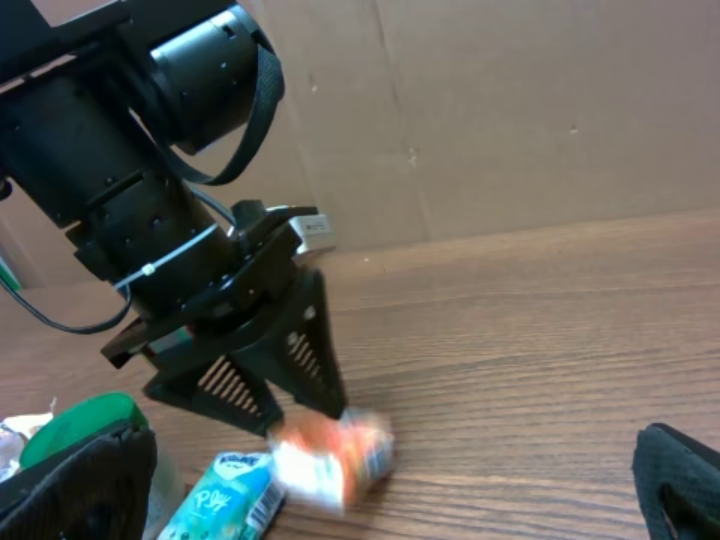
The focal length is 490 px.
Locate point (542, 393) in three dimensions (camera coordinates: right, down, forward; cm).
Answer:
(13.2, 9.0, 34.2)

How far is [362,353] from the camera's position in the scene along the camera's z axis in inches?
17.90

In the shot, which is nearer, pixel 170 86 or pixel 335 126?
pixel 170 86

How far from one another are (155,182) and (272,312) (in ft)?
0.257

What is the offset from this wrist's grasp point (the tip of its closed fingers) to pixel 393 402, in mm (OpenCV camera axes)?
(19, 69, 285)

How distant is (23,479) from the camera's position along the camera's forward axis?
0.237 ft

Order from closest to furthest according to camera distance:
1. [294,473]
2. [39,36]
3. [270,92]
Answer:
[39,36] < [270,92] < [294,473]

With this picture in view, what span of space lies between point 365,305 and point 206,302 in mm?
326

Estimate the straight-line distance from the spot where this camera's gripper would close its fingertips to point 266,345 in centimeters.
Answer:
13.8

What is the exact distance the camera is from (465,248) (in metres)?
0.595

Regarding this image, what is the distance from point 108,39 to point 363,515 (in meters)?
0.284

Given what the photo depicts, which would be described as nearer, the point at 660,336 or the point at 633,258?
the point at 660,336

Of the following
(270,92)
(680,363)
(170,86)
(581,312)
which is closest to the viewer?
(170,86)

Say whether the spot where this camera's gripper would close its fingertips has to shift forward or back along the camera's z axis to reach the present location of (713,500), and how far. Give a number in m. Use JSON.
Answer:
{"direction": "back", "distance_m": 0.024}

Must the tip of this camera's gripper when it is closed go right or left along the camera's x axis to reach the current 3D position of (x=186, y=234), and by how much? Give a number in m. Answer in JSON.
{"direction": "left", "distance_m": 0.087}

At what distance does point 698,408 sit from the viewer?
0.951ft

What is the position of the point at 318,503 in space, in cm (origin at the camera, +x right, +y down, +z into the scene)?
(-2.6, 15.0, 31.6)

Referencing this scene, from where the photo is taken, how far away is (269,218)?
295 mm

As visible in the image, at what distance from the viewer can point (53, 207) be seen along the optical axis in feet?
0.720

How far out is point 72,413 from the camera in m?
0.333

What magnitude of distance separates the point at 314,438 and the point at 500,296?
0.831 feet

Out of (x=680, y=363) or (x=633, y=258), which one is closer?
(x=680, y=363)

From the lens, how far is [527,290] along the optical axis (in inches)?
18.55

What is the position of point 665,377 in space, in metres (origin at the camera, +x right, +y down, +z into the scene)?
(0.213, 0.075, 0.320)

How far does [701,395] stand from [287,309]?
0.892 ft

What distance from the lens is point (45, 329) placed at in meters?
0.732

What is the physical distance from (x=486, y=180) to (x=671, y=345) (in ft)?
0.994
